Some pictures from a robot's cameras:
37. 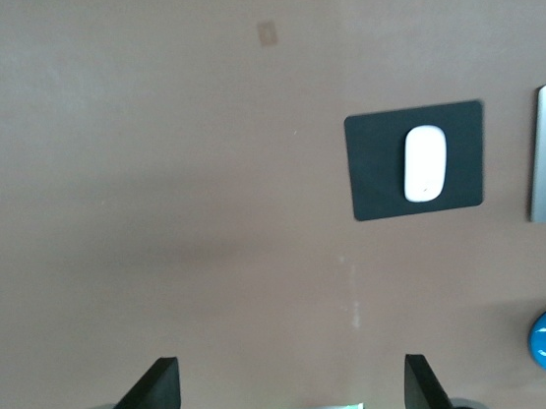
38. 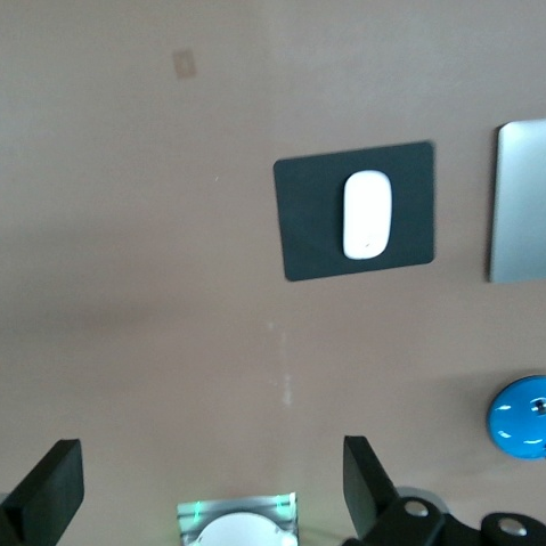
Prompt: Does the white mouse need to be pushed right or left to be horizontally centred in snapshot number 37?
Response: left

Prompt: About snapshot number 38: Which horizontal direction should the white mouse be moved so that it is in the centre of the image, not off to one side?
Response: left

